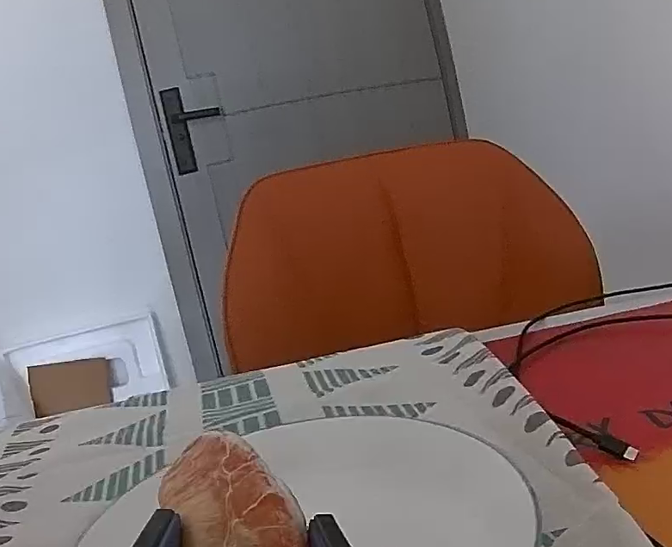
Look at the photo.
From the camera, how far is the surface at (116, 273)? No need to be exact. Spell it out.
sixty-six inches
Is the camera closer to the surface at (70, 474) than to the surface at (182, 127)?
yes
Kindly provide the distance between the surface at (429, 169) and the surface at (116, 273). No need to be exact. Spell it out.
forty-four inches
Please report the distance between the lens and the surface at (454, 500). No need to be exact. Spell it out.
eleven inches
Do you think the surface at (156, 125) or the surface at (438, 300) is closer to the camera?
the surface at (438, 300)
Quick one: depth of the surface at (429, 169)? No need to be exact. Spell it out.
thirty-four inches
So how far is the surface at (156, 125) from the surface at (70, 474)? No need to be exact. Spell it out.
fifty-four inches
